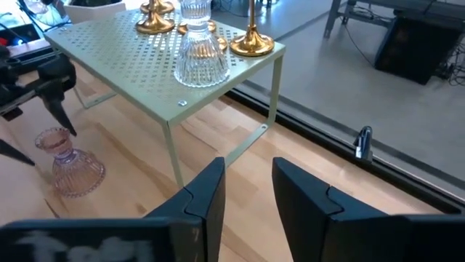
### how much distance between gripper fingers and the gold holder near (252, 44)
26.3 centimeters.

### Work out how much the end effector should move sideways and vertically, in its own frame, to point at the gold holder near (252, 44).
1.8 centimeters to the right and 5.1 centimeters up.

